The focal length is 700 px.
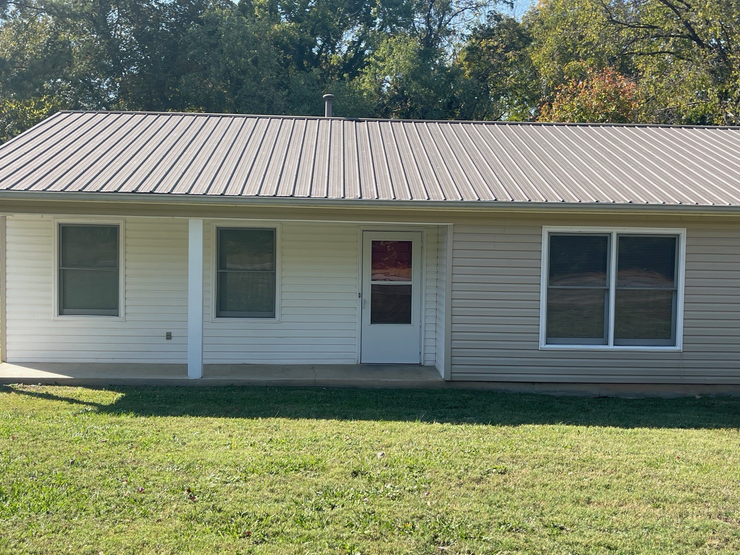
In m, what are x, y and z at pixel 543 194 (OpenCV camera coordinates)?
(2.10, -1.01, 8.41)

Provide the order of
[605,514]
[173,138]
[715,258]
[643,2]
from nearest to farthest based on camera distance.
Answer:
[605,514] → [715,258] → [173,138] → [643,2]

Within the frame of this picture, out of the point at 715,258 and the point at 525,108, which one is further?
the point at 525,108

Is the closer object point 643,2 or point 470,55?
point 643,2

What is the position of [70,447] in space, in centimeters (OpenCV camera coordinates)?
(-246, 140, 576)

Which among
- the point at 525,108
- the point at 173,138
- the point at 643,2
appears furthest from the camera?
the point at 525,108

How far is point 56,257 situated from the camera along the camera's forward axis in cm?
962

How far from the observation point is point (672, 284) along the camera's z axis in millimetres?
8741

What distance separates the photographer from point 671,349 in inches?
343

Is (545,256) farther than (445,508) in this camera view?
Yes

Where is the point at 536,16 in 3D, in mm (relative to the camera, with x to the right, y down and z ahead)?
(7421, -11617, 30936)

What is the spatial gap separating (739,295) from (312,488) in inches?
251

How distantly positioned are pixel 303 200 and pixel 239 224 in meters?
1.93

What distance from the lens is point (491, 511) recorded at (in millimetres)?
4592

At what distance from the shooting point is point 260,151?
9.95 meters

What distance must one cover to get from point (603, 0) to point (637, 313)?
59.8 ft

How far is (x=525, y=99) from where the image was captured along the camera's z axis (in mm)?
29365

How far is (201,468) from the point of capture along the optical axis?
5306mm

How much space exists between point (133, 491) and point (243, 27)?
2169 cm

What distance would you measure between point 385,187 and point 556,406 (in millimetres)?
3271

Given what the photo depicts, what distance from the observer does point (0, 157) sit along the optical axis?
9.05 meters

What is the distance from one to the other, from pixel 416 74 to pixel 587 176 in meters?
19.2

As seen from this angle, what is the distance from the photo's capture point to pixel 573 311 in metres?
8.77
